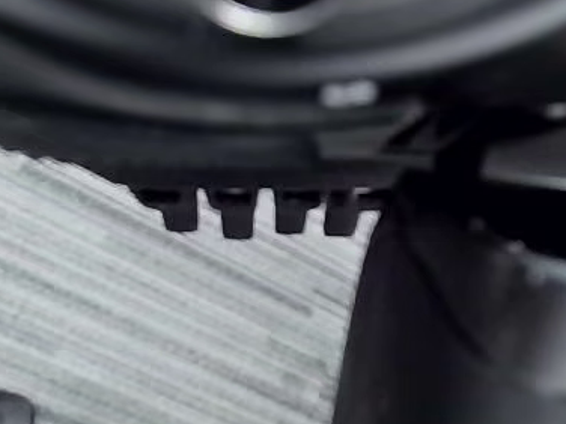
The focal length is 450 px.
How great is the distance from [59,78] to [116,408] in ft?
1.772

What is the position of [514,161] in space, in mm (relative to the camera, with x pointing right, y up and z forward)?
(26, 5, 53)

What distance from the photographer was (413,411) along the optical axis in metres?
0.055

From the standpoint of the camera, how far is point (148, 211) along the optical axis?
0.579m

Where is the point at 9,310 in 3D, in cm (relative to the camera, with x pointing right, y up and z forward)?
(-30.7, -11.2, 48.9)

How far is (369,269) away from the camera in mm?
68

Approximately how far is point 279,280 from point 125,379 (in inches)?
9.22

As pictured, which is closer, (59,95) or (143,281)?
(59,95)

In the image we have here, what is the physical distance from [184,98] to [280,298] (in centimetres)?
58.0

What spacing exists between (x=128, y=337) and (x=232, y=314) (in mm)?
133

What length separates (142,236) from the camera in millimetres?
567

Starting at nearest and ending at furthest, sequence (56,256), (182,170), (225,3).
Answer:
(225,3) < (182,170) < (56,256)

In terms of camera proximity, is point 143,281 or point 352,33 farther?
point 143,281

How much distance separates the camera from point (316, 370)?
598mm

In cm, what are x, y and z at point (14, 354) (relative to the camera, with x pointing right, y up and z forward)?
(-29.7, -15.8, 47.7)

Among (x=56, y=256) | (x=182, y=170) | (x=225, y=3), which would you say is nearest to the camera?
(x=225, y=3)

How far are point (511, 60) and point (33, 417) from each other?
1.854 feet

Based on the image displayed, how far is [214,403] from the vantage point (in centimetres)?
53.7

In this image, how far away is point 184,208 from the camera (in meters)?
0.100

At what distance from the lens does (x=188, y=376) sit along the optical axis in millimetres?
536

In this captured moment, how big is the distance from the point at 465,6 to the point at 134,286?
1.810 ft

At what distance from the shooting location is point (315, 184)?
6.8 centimetres
